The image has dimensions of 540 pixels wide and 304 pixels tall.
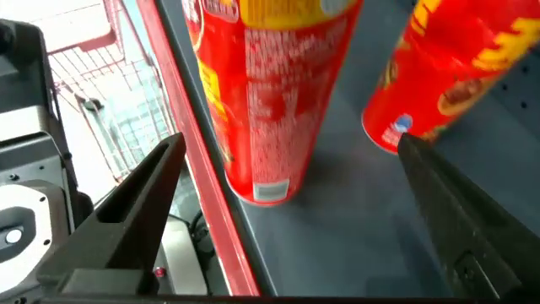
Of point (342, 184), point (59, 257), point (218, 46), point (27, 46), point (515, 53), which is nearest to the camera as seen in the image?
point (59, 257)

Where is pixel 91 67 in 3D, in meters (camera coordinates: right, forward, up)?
(-0.431, 0.663, 0.203)

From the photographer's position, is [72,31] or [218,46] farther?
[72,31]

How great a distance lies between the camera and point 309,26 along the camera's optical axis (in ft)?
0.29

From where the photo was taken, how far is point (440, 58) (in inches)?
6.63

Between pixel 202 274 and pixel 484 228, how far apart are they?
86.7cm

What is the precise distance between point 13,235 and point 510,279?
0.48 metres

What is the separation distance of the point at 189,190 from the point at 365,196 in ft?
3.43

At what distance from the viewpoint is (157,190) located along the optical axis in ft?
0.31

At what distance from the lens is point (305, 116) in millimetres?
132

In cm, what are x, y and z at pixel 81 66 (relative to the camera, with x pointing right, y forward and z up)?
(-44.6, 65.0, 20.3)

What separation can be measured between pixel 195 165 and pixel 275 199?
0.10 meters

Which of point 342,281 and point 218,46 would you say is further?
point 342,281

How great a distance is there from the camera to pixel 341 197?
225mm

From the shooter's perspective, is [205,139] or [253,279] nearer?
[253,279]

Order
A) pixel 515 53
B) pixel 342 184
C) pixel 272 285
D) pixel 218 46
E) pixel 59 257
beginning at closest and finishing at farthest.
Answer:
pixel 59 257 < pixel 218 46 < pixel 515 53 < pixel 272 285 < pixel 342 184

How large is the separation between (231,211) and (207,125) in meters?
0.10

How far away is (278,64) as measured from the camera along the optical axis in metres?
0.10

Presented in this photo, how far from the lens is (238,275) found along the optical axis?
0.668ft

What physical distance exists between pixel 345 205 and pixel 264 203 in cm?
6.6

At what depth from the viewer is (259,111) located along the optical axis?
0.12 meters

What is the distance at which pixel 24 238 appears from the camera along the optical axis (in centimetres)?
34.3

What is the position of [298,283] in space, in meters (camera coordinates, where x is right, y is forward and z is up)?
(0.019, 0.193, -0.091)
